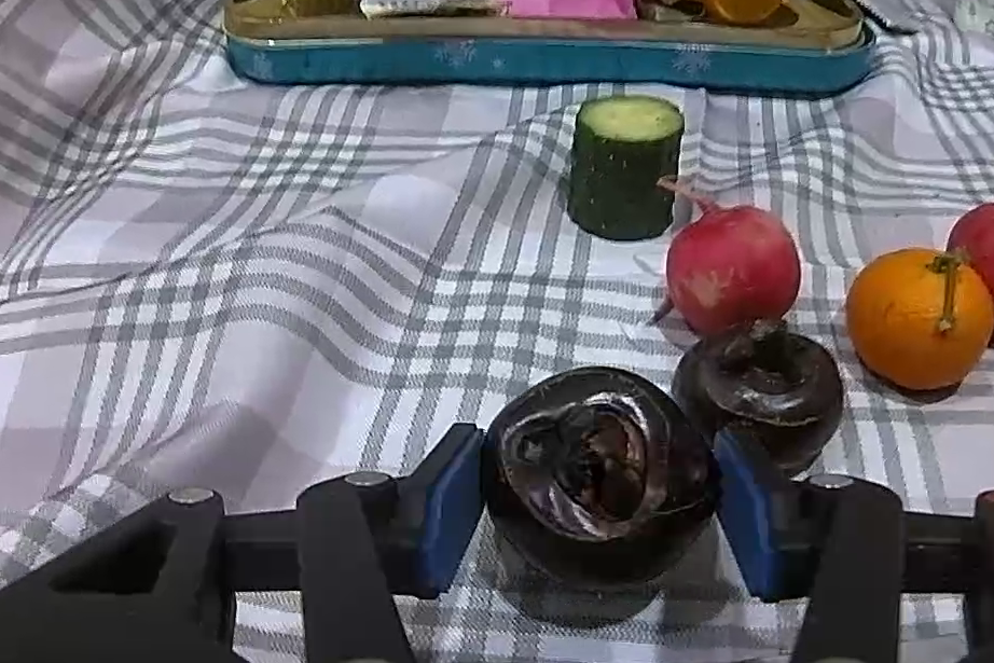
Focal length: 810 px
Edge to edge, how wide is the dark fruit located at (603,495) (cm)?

4.0 centimeters.

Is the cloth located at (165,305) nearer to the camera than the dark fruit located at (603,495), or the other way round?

The dark fruit.

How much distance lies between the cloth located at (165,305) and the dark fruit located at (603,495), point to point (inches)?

5.3 inches.

